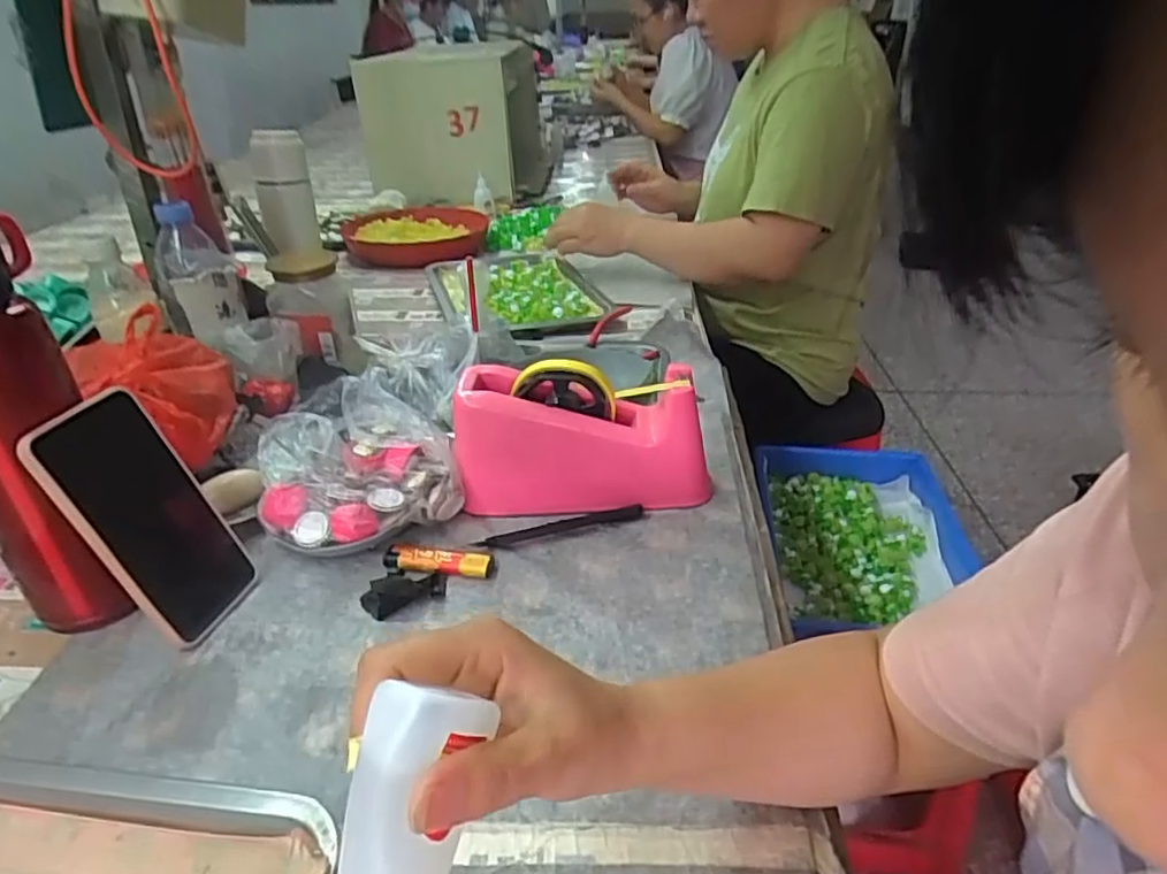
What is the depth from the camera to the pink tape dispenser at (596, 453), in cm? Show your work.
Edges: (453, 442), (701, 430)
Physical size across the line of sight ≈ 20.1 cm
Size in the image = √((701 - 453)² + (442 - 430)²) = 248 px
Focal length ≈ 710 px
Depth = focal length × physical size / size in the image = 710 × 20.1 / 248 = 57.5 cm
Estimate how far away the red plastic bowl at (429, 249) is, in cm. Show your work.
Edges: (345, 244), (489, 227)
Physical size across the line of sight ≈ 24.6 cm
Size in the image = √((489 - 345)² + (244 - 227)²) = 145 px
Depth = focal length × physical size / size in the image = 710 × 24.6 / 145 = 120.5 cm
